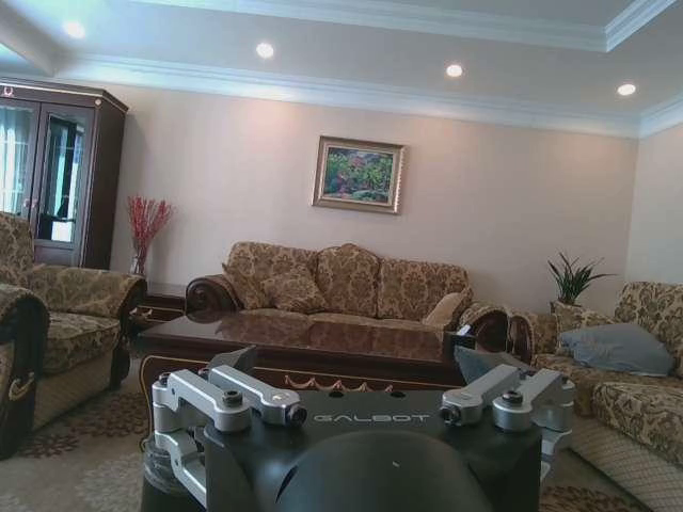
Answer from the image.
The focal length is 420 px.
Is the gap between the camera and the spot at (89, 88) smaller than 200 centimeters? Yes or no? No.
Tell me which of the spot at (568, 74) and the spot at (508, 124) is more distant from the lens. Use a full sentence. Checking the spot at (568, 74) against the spot at (508, 124), the farther from the camera turns out to be the spot at (508, 124).
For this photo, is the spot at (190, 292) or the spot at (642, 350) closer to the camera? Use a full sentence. Between the spot at (190, 292) and the spot at (642, 350), the one closer to the camera is the spot at (642, 350).
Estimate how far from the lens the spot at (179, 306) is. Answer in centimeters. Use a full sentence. The spot at (179, 306) has a depth from the camera of 299 centimeters.
